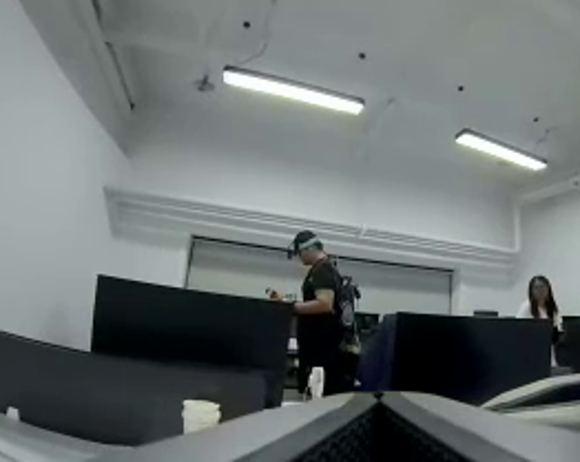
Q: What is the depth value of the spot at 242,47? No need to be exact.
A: 294 cm
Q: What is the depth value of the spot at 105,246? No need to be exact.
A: 380 cm
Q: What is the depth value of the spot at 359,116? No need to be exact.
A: 383 cm
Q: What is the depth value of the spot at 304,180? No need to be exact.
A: 421 cm
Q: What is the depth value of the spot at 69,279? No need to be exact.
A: 298 cm
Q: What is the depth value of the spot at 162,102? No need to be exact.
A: 425 cm
